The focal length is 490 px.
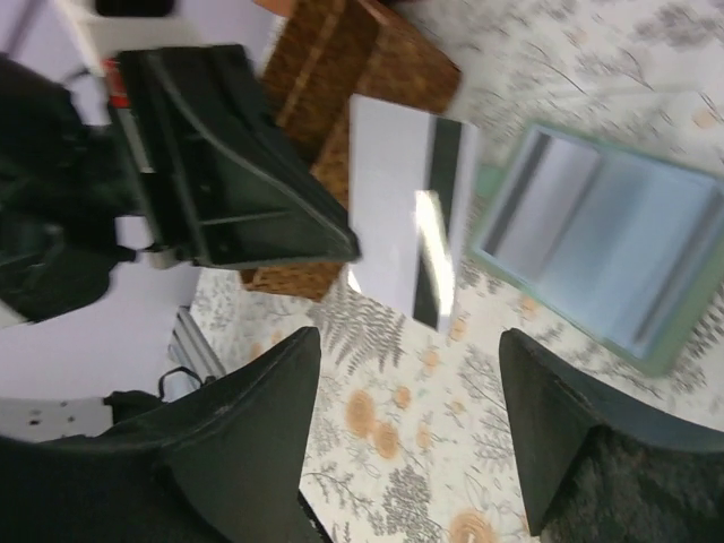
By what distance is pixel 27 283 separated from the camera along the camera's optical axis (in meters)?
0.307

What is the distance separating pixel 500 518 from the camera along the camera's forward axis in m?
0.297

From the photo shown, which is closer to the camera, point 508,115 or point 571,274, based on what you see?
point 571,274

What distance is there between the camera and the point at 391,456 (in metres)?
0.386

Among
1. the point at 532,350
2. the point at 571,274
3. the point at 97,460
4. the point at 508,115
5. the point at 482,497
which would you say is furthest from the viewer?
the point at 508,115

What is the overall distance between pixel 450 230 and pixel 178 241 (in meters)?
0.142

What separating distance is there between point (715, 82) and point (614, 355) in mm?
152

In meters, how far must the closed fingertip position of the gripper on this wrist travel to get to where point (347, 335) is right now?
0.313

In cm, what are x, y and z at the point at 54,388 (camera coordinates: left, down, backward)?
(47.3, 18.2, -80.2)

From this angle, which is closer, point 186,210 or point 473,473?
point 186,210

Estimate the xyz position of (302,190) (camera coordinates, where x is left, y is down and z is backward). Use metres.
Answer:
(0.025, -0.035, -0.214)

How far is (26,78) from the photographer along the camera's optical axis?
0.256m

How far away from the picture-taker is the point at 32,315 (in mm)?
329

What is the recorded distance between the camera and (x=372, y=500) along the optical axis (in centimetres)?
39.6

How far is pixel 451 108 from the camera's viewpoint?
15.45 inches

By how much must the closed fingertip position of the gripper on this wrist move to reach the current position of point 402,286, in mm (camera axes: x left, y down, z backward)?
(-2, -14, -48)

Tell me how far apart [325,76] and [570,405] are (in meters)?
0.414

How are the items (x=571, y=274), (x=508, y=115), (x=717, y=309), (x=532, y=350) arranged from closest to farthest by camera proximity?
(x=532, y=350)
(x=717, y=309)
(x=571, y=274)
(x=508, y=115)

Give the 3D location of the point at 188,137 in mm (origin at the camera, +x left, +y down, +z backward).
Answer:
(76, -59, -225)

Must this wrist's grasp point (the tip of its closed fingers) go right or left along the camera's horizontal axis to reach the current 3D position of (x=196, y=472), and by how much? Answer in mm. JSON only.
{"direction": "left", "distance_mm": 36}

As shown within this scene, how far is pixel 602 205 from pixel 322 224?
0.170 metres

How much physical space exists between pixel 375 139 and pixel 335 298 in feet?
1.034

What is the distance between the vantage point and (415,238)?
180 mm

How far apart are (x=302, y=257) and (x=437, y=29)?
0.300m

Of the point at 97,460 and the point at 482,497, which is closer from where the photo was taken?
the point at 97,460

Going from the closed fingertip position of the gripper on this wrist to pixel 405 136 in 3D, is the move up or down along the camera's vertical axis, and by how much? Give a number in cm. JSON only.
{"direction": "up", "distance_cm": 6.6}

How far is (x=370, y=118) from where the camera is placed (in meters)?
0.176
